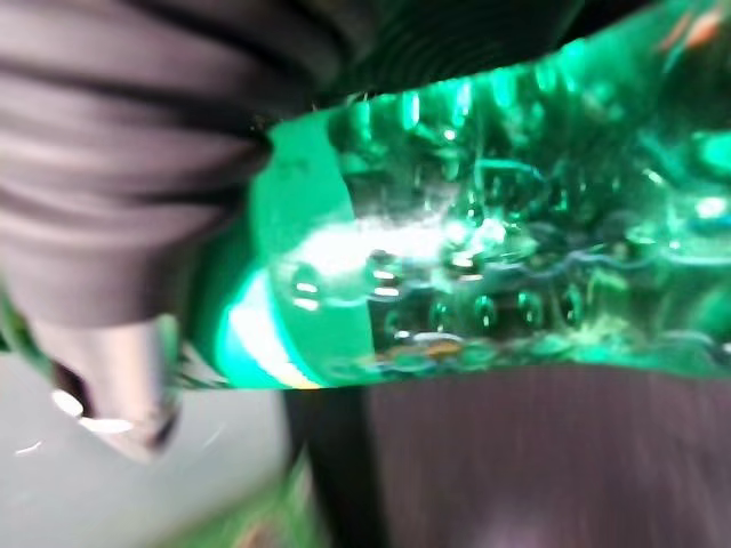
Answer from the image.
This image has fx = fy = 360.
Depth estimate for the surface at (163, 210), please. Approximately 70 millimeters.
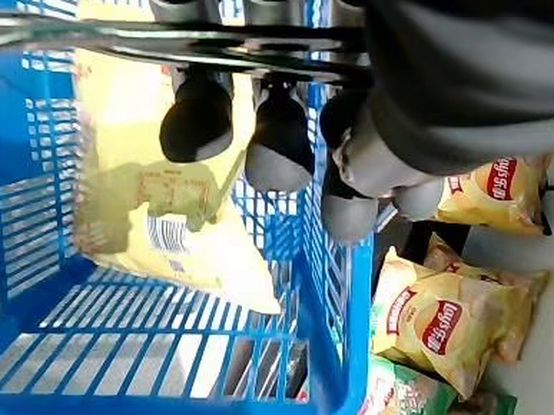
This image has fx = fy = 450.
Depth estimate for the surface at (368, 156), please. Approximately 100 millimeters.
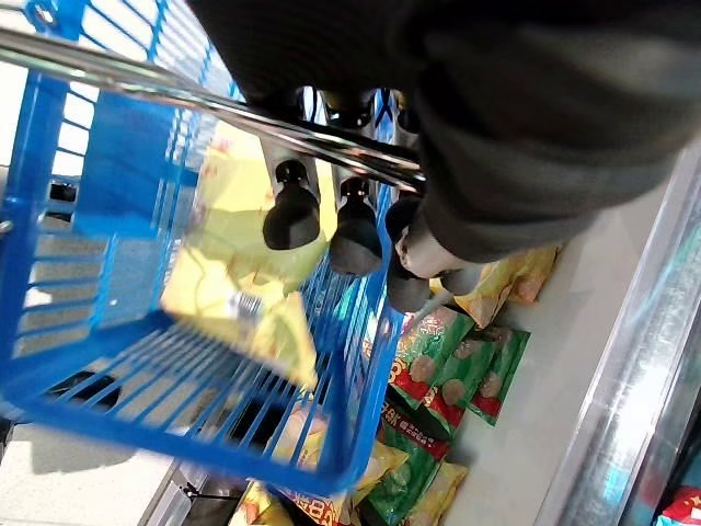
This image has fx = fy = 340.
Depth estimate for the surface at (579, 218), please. Approximately 62 millimeters.
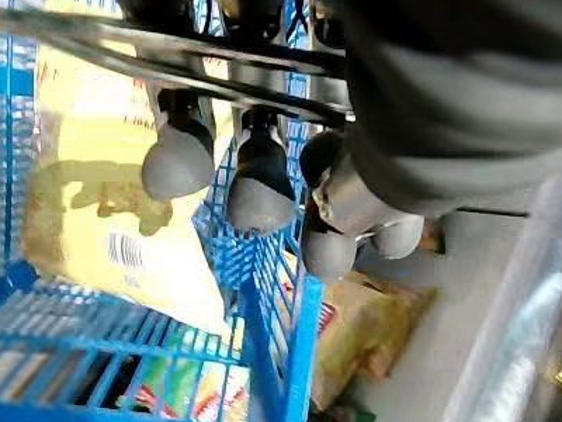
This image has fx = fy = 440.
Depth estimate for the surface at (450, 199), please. Approximately 79 millimeters.
